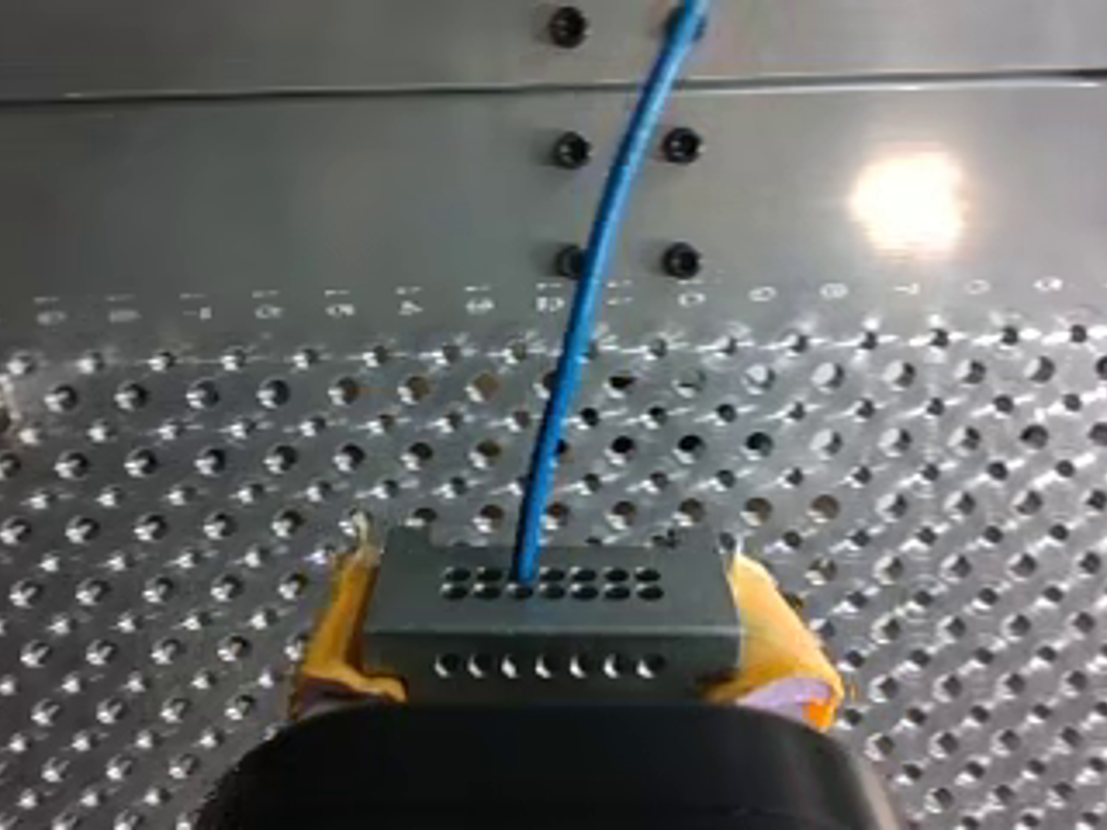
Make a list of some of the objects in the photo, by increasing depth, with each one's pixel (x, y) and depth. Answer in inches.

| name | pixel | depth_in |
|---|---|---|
| black screw | [683, 146] | 11.1 |
| black screw | [572, 150] | 11.1 |
| black screw | [569, 261] | 11.4 |
| black screw | [679, 261] | 11.4 |

